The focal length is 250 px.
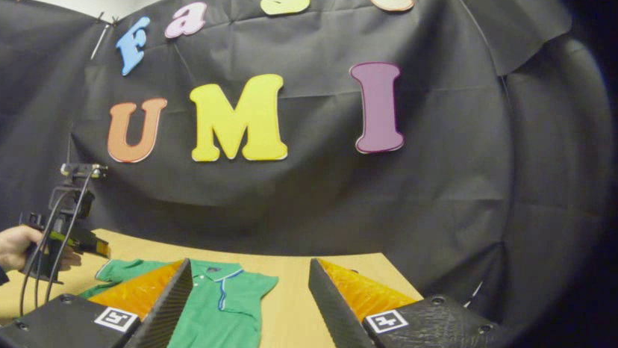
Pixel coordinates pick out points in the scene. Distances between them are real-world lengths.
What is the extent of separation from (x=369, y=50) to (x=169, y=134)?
79.8cm

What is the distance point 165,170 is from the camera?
76.4 cm

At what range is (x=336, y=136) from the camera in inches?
27.61

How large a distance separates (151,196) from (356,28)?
1039 millimetres

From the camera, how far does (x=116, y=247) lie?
2.041 feet

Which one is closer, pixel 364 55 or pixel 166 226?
pixel 364 55

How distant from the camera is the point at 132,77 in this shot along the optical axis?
806 mm

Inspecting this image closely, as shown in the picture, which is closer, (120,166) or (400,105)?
(400,105)

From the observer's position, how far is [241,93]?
74.2 cm

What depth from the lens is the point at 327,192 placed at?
739mm

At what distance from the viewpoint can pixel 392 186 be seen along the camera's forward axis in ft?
2.340

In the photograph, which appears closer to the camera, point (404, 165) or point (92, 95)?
point (404, 165)

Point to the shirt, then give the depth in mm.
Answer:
(214, 337), 312 mm

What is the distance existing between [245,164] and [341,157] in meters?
0.304

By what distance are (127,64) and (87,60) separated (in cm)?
36.2

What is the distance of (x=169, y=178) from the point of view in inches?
30.00

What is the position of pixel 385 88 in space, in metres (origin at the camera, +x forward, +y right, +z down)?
(0.659, 0.244, -0.281)

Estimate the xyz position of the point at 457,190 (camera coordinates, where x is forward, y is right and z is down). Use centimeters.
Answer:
(64.0, 47.2, 6.6)
